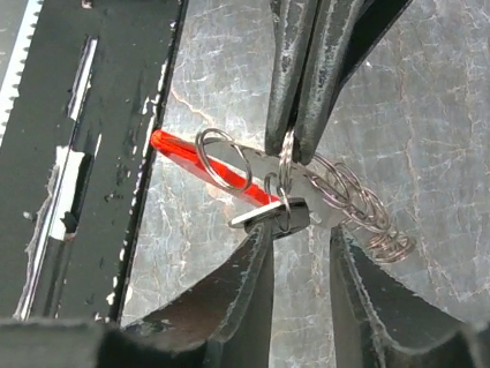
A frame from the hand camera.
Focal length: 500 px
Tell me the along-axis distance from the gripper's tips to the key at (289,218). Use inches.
0.3 inches
